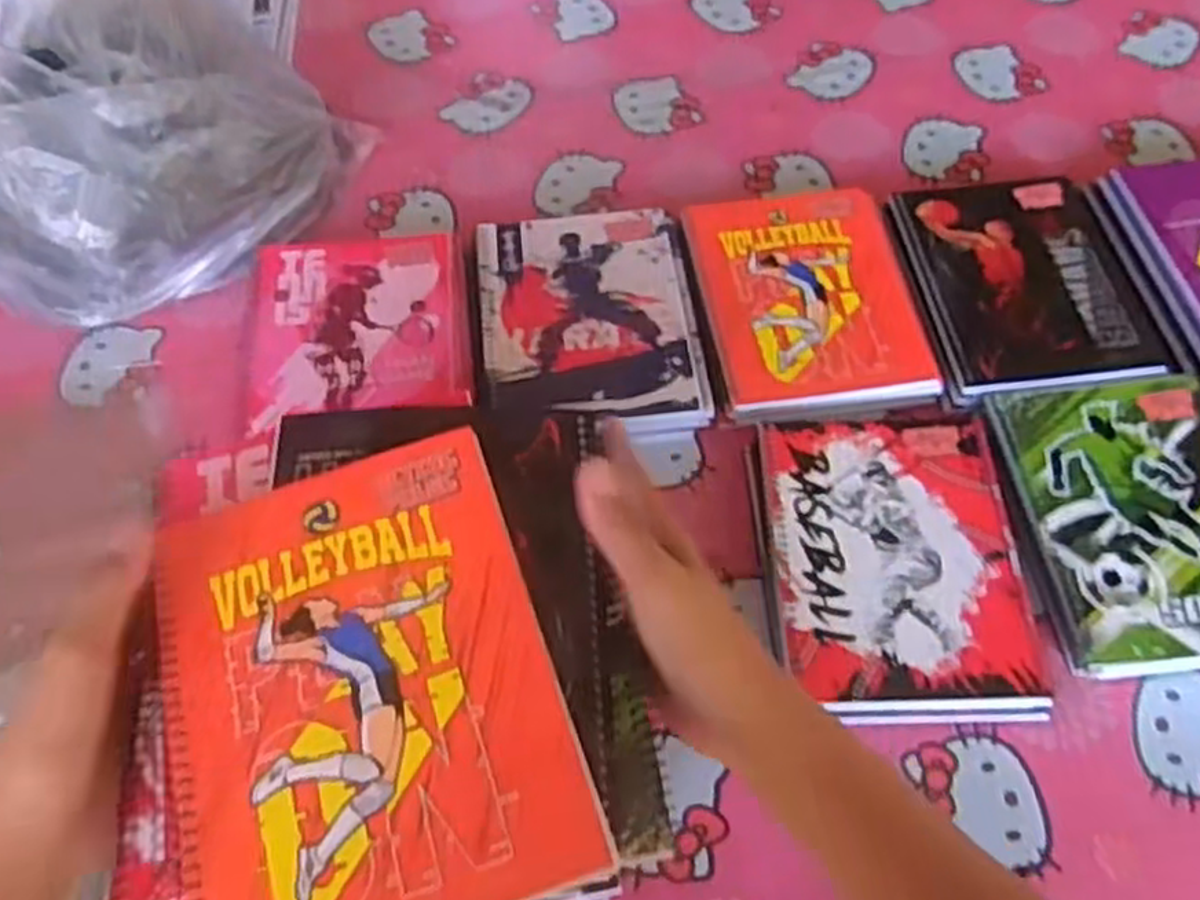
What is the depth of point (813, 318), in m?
0.738
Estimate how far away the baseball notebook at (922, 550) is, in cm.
62.3
